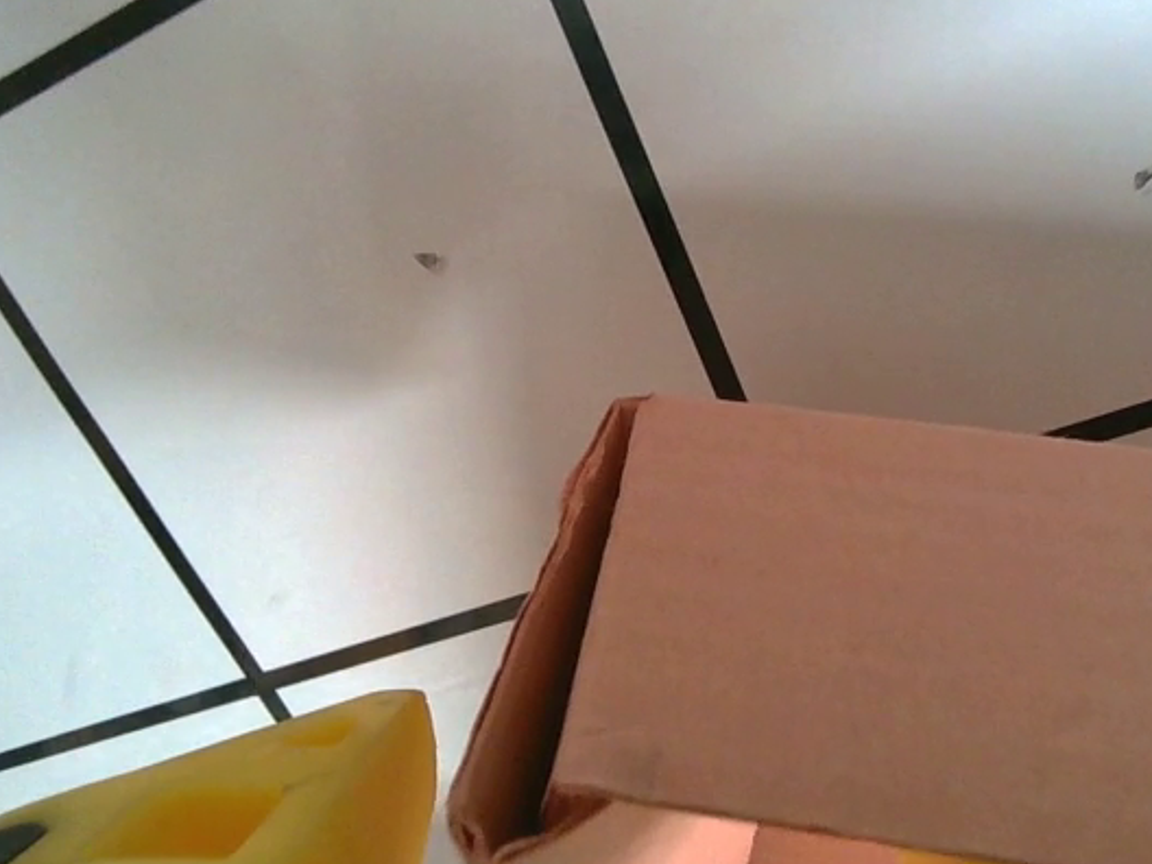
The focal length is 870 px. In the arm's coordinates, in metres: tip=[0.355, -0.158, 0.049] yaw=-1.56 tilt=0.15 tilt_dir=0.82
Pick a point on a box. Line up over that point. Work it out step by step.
Box: at (860, 636)
Going straight down, the gripper lands at: (686, 547)
Gap right in the picture ≈ 0.017 m
Gap up in the picture ≈ 0.027 m, after correcting for the viewing angle (in raw pixels, the point is below the landing spot)
Picture right, in the arm's axes = (cos(yaw), sin(yaw)) = (cos(-1.56), sin(-1.56)) = (0.011, -1.000)
Picture up, in the arm's axes = (-sin(yaw), cos(yaw)) = (1.000, 0.011)
Move = gap right × picture right + gap up × picture up = 0.017 × (0.011, -1.000) + 0.027 × (1.000, 0.011) = (0.027, -0.017) m
Target = tip + move = (0.355, -0.158) + (0.027, -0.017) = (0.382, -0.175) m
Length of the move = √(0.027² + (-0.017)²) = 0.032 m
Lined up before the move (within 0.02 m)? 0.032 ≥ 0.02, so no
